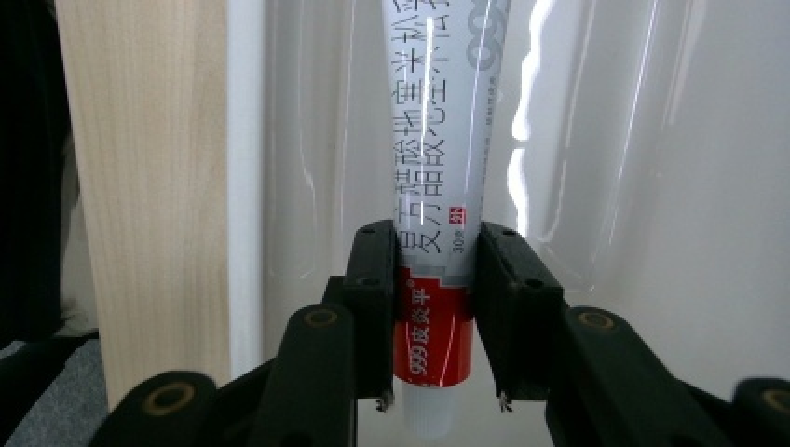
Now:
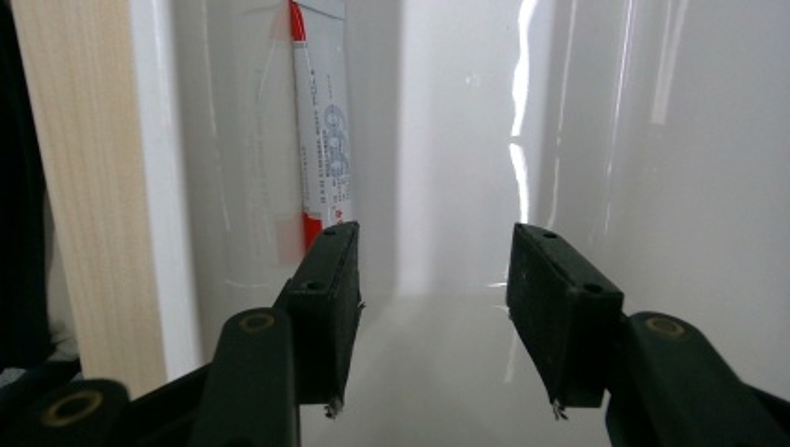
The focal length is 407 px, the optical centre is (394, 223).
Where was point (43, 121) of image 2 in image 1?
[78, 109]
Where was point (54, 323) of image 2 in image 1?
[66, 300]
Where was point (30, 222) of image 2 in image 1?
[49, 202]
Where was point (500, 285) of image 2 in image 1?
hidden
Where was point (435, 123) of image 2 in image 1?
hidden
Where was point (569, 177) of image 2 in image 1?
[576, 190]
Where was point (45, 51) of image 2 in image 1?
[84, 41]
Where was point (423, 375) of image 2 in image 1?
hidden
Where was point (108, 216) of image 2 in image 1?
[135, 203]
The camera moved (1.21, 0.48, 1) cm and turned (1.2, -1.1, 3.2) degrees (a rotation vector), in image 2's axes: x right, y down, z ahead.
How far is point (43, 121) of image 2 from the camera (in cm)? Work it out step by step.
Same point in image 1: (78, 109)
Lens distortion: small
Without the rotation = (78, 109) rotated by (-1.2, 1.1, -3.2) degrees = (86, 137)
Disparity in x = 86 - 43 = 43 px
Pixels from centre = 86 - 394 = -308 px
Depth = (focal length * move right - pixels from centre * move ahead) / disparity = (407 * 1.21 - (-308) * 1) / 43 = (492.47 - (-308)) / 43 = 800.47 / 43 = 18.6 cm
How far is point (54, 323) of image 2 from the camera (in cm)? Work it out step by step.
Same point in image 1: (66, 300)
Lens distortion: small
Without the rotation = (66, 300) rotated by (-1.2, 1.1, -3.2) degrees = (82, 325)
Disparity in x = 82 - 54 = 28 px
Pixels from centre = 82 - 394 = -312 px
Depth = (focal length * move right - pixels from centre * move ahead) / disparity = (407 * 1.21 - (-312) * 1) / 28 = (492.47 - (-312)) / 28 = 804.47 / 28 = 28.7 cm
